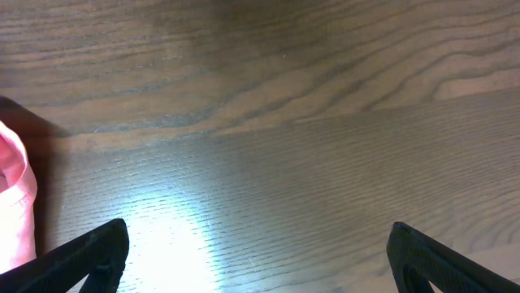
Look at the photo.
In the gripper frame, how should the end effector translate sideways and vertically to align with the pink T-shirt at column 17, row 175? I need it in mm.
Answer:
186 mm to the left; 34 mm down
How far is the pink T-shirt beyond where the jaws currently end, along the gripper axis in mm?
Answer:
101 mm
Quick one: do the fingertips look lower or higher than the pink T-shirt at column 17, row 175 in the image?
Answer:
lower
